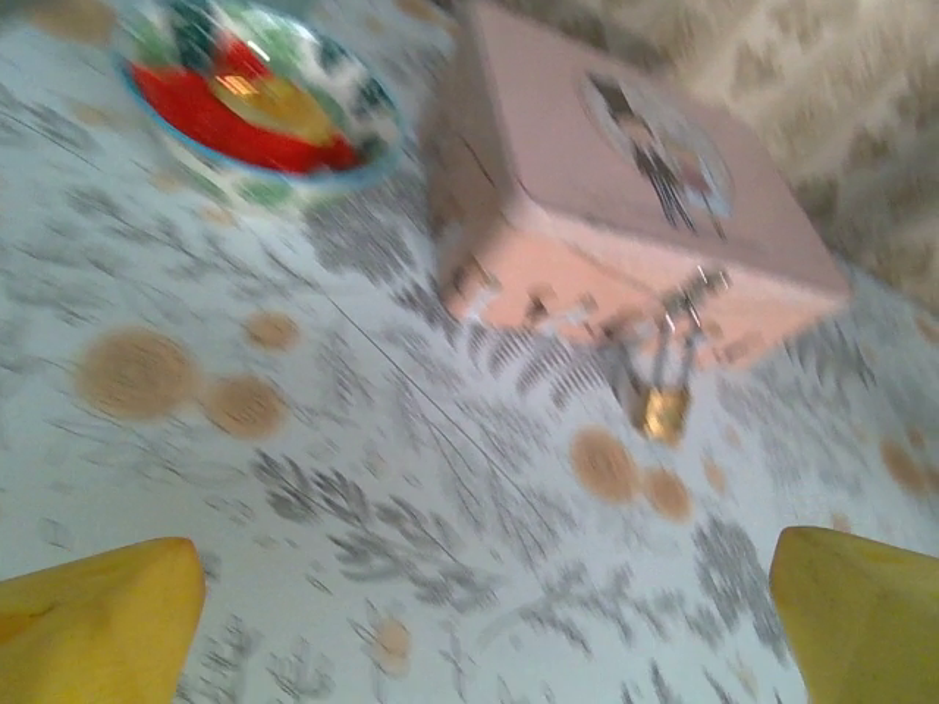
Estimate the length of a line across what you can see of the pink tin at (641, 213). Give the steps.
Actual size ≈ 27.0 cm
Opposite edges: (424, 145), (841, 276)
Size in pixels = √((841 − 424)² + (276 − 145)²) = 437 px
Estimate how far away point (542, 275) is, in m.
0.279
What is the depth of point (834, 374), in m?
0.461
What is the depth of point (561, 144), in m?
0.281
